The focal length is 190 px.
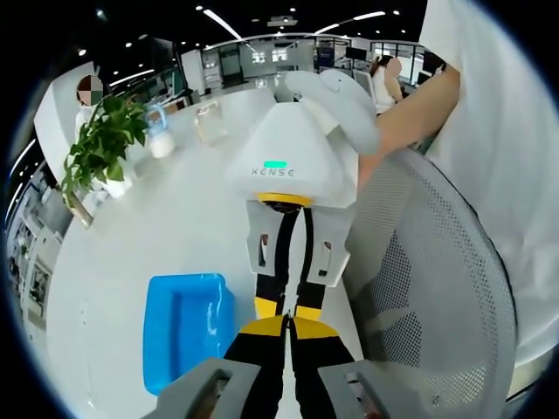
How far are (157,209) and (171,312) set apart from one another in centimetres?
27.1

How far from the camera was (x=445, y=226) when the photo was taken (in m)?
0.15

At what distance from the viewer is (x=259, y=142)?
7.5 cm

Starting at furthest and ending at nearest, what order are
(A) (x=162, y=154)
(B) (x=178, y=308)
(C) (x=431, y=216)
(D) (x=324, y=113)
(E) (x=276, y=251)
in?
(A) (x=162, y=154)
(B) (x=178, y=308)
(C) (x=431, y=216)
(E) (x=276, y=251)
(D) (x=324, y=113)

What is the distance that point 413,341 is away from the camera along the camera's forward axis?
160mm

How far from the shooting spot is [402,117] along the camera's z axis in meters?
0.16

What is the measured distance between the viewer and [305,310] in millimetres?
143

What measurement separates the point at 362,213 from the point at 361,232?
0.098ft

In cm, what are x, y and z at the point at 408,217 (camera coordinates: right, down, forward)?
(15.0, -1.1, 19.9)

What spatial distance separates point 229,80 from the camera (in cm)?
408.9

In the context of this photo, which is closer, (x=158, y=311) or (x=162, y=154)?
(x=158, y=311)

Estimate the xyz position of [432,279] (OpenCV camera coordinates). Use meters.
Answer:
(0.168, 0.063, 0.162)

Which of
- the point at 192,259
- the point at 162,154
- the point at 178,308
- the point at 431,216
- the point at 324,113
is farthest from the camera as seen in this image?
the point at 162,154

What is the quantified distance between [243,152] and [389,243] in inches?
8.74

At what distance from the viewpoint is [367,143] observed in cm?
7.1

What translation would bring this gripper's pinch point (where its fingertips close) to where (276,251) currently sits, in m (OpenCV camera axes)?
(-0.015, -0.038, 0.031)

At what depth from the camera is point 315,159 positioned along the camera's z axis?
0.07 metres

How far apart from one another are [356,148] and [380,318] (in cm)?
23.1

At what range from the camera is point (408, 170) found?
0.20 m

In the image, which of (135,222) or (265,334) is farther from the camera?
(135,222)

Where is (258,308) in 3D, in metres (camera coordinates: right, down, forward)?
(-0.029, 0.074, 0.153)

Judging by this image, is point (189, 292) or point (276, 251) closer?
point (276, 251)

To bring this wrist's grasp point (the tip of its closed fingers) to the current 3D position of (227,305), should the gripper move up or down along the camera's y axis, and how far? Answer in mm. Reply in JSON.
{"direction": "down", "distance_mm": 42}

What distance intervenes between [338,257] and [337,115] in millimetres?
102

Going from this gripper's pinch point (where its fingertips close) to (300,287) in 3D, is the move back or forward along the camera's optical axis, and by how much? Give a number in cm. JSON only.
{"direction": "forward", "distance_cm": 2.8}

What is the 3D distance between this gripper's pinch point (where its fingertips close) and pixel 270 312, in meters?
0.04

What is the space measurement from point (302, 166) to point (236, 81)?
6266mm
